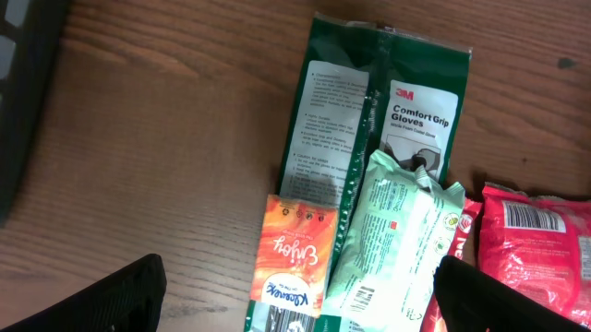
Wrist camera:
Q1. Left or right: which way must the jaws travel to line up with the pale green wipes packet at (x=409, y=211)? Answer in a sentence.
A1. For alignment with the pale green wipes packet at (x=409, y=211), the direction of travel is right.

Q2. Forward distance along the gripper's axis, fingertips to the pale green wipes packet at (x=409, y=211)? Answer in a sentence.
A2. In the gripper's forward direction, the gap from the tips to the pale green wipes packet at (x=409, y=211) measures 10.7 cm.

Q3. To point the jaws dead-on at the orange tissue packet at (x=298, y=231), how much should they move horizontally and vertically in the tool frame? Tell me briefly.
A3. Shift 0.1 cm right and 5.7 cm down.

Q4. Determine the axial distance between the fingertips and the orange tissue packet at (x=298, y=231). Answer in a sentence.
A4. The gripper's remaining advance to be level with the orange tissue packet at (x=298, y=231) is 9.3 cm.

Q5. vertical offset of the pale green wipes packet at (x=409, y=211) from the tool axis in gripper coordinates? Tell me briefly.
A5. Go 5.1 cm down.

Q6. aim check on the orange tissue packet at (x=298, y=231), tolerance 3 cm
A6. no

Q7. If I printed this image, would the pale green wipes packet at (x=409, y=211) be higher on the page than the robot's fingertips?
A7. Yes.

